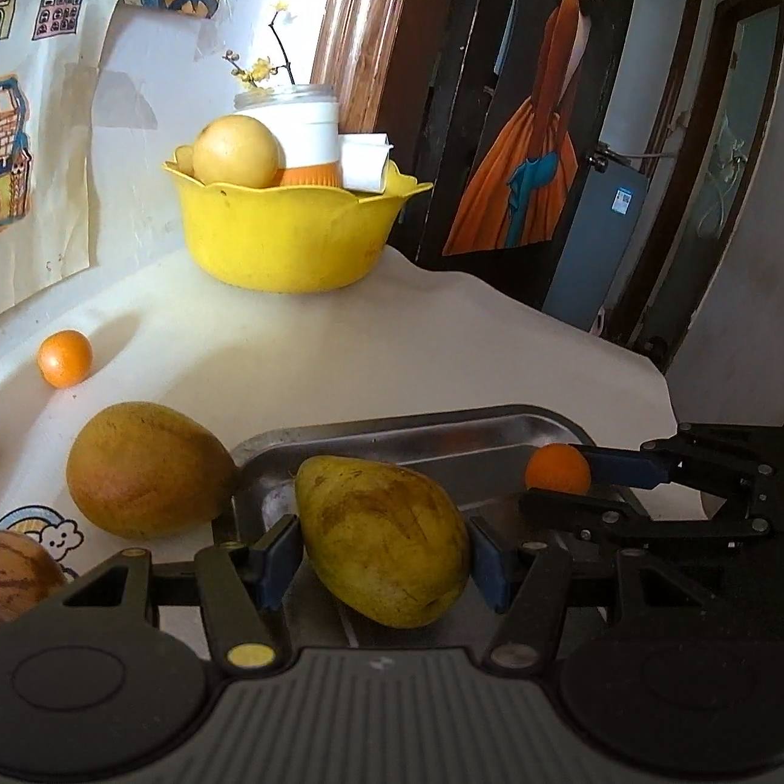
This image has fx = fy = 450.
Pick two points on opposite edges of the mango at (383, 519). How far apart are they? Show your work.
Actual size ≈ 5.0 cm
Opposite edges: (367, 616), (392, 465)
Apparent size = √((392 − 367)² + (616 − 465)²) = 153 px
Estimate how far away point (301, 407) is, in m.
0.246
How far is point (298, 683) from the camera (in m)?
0.051
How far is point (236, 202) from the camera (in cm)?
25.1
